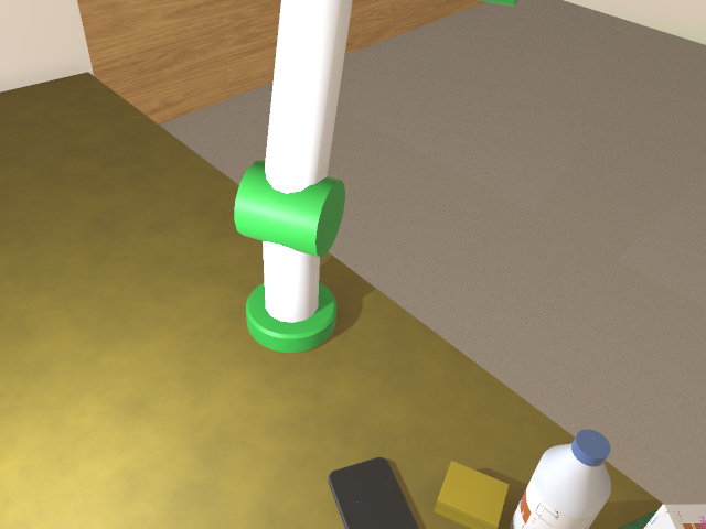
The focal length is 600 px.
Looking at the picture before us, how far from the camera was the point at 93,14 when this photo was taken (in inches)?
92.69

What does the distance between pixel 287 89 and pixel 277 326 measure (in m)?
0.316

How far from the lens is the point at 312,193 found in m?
0.685

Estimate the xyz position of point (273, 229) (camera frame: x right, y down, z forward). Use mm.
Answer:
(-93, -41, 699)

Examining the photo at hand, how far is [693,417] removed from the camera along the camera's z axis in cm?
172.5

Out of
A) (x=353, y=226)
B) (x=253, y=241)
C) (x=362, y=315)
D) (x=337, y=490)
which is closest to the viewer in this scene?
(x=337, y=490)

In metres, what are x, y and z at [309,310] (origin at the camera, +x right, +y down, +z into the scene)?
(-0.059, 0.062, 0.811)

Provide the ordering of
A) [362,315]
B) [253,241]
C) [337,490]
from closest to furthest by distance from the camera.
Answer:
[337,490] → [362,315] → [253,241]

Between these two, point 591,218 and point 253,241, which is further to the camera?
point 591,218

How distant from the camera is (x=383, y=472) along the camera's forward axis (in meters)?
0.679

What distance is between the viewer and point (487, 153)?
111.37 inches

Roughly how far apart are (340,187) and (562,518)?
424 millimetres

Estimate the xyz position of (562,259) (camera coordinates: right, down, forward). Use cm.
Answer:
(78.3, -1.9, 224.7)

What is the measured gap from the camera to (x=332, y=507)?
0.651m

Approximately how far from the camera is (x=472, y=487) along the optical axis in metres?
0.649

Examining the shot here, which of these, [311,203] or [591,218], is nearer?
[311,203]

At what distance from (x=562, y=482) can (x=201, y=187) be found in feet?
2.645

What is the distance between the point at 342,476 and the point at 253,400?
0.154m

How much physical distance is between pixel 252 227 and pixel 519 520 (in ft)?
1.422

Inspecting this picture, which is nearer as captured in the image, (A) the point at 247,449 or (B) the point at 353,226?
(A) the point at 247,449

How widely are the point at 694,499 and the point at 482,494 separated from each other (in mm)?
1196

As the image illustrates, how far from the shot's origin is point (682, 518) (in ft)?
1.468

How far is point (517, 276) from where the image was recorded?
2157 millimetres
